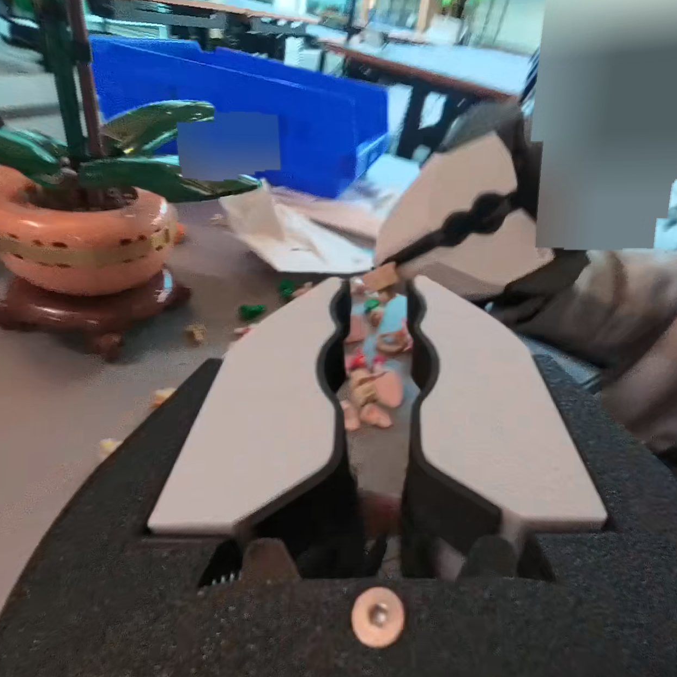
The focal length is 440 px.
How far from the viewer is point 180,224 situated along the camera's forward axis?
379mm

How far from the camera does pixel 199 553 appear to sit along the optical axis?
64 millimetres

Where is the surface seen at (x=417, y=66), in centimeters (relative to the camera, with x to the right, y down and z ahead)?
(29.5, -100.6, 152.7)

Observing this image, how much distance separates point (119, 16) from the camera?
2038mm

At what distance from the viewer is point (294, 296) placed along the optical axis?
0.311 m

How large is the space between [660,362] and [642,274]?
0.198ft

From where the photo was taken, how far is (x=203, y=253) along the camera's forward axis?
1.131ft

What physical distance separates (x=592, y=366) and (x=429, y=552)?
21.4cm

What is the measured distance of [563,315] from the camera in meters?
0.277

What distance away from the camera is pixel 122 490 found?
0.073 meters

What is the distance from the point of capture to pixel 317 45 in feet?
12.723

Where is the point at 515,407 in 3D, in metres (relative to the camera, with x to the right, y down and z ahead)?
(0.033, 0.012, 0.080)

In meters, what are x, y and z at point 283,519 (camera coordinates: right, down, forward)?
(-0.008, 0.027, 0.070)

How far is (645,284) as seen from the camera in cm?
27.0
